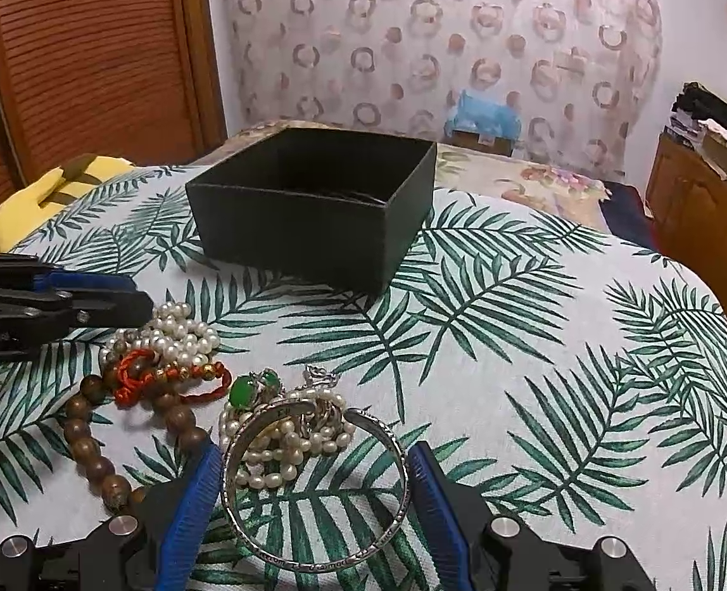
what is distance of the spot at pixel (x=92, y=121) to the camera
80.9cm
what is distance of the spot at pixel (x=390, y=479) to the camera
13.7cm
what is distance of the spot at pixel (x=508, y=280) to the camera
23.6cm
